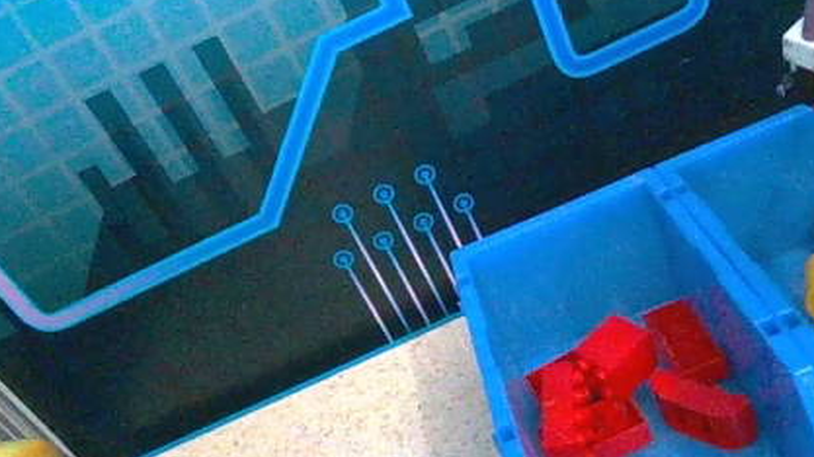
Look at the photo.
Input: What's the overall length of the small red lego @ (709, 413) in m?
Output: I'd say 0.059 m.
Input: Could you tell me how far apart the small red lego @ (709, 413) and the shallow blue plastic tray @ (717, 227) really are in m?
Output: Approximately 0.108 m.
